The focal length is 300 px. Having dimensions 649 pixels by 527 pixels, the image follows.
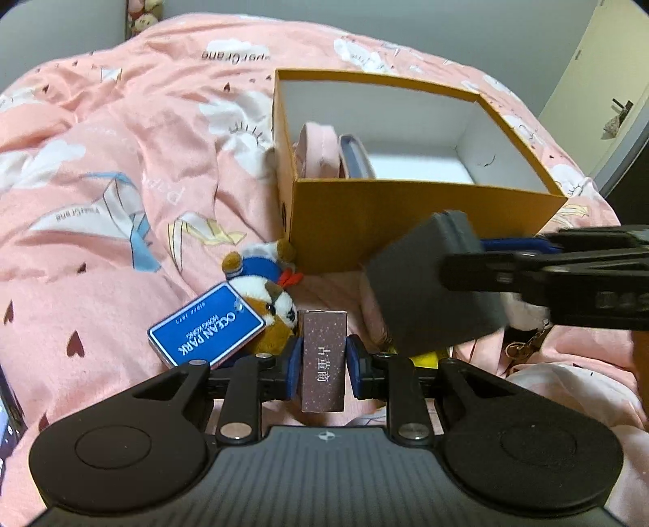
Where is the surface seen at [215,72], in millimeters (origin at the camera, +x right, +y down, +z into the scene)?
(-209, -360, 443)

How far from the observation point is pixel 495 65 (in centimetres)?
154.0

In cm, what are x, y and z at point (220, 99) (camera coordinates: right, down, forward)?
(-15.5, -23.9, 36.2)

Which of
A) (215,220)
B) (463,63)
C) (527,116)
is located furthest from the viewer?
(463,63)

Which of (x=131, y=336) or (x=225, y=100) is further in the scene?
(x=225, y=100)

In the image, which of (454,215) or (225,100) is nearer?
(454,215)

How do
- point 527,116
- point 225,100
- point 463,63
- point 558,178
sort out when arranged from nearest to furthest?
1. point 225,100
2. point 558,178
3. point 527,116
4. point 463,63

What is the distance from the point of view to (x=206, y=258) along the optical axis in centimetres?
26.2

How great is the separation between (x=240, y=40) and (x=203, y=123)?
0.39m

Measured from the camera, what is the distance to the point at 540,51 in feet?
4.43

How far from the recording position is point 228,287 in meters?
0.17

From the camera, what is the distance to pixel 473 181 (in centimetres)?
41.0

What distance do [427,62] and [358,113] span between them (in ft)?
2.95

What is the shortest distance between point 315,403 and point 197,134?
0.32 metres

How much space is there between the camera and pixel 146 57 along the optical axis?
0.41 m

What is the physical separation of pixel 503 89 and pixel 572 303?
141.1cm

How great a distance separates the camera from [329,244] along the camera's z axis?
0.821ft

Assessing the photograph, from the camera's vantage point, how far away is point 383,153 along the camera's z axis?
40.5cm

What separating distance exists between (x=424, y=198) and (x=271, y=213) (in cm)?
16.6

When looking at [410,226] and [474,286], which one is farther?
[410,226]

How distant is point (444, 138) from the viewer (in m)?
0.42

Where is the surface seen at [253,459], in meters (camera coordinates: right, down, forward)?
(-0.015, 0.039, 0.050)

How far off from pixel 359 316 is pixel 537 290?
0.19 meters
